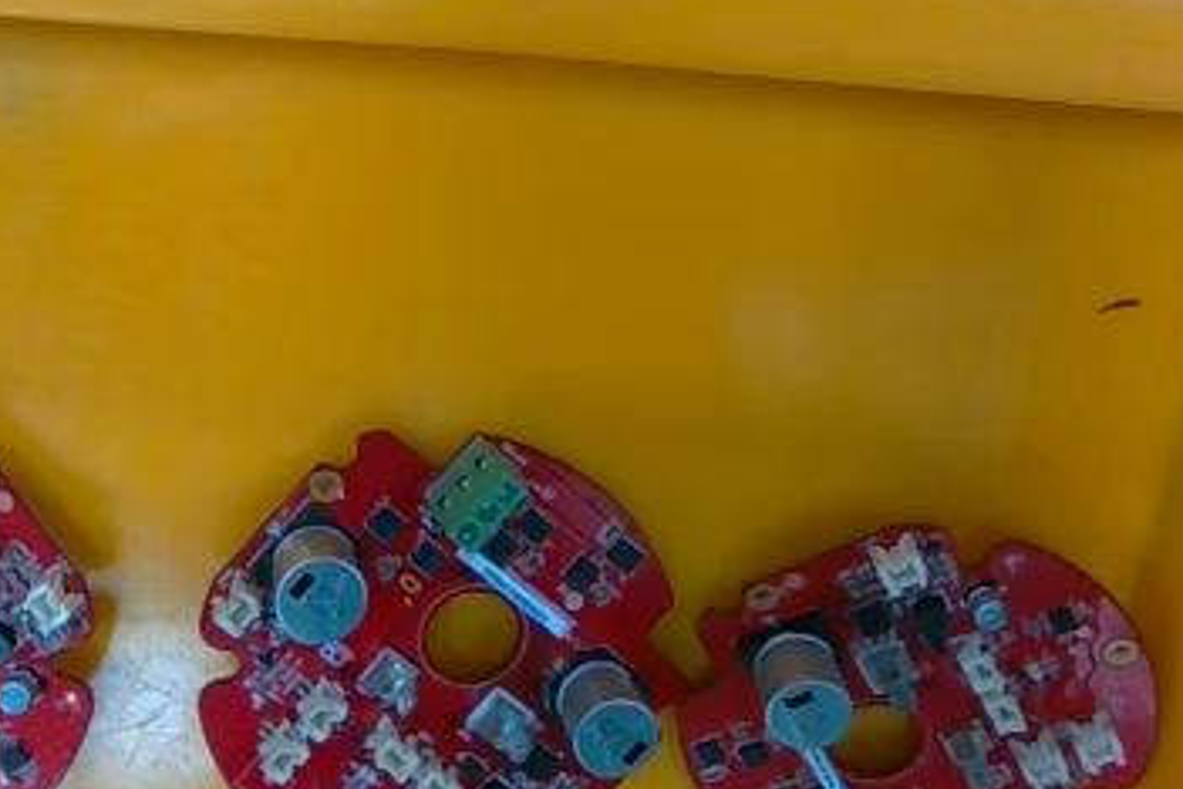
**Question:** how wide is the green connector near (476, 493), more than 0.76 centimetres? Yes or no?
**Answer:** Yes

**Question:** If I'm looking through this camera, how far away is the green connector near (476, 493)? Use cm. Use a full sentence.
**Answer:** The range from the camera to the green connector near (476, 493) is 24.0 centimetres.

